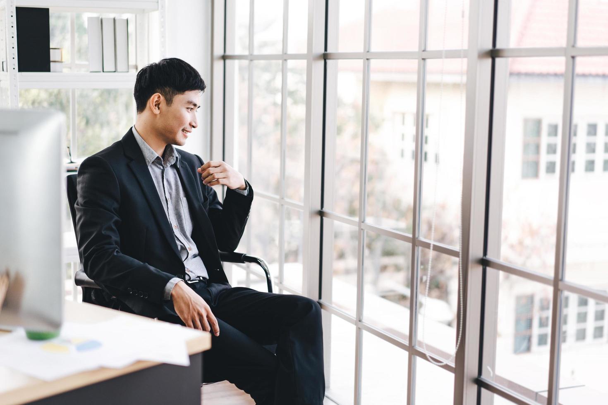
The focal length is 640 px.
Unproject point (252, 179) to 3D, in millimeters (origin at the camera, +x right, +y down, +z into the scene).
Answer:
(-284, -125, 3502)

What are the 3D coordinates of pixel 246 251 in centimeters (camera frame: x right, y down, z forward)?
(-33, 28, 368)

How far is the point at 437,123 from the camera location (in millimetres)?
2223

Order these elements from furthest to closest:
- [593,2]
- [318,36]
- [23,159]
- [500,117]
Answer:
[318,36]
[500,117]
[593,2]
[23,159]

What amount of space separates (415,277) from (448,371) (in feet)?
1.11

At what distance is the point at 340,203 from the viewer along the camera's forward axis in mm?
2797

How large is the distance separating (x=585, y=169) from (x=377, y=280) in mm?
1074

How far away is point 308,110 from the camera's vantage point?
2799 millimetres

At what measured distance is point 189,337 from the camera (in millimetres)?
1391

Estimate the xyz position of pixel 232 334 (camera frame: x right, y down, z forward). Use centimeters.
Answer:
(-24, 44, 215)

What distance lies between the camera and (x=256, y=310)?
2.33 meters

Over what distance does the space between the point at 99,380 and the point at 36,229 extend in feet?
1.05

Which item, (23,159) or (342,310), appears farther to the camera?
(342,310)

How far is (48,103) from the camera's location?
11.8ft

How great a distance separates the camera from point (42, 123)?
123 cm

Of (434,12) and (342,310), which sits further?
(342,310)

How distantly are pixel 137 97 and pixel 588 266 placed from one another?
5.51 ft

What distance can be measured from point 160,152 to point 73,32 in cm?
152

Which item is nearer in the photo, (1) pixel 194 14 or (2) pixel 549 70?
(2) pixel 549 70

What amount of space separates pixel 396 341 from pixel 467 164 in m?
0.79

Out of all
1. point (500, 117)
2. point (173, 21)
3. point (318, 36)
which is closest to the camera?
point (500, 117)

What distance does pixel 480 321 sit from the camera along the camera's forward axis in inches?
81.1

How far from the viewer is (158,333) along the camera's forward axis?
4.64 ft
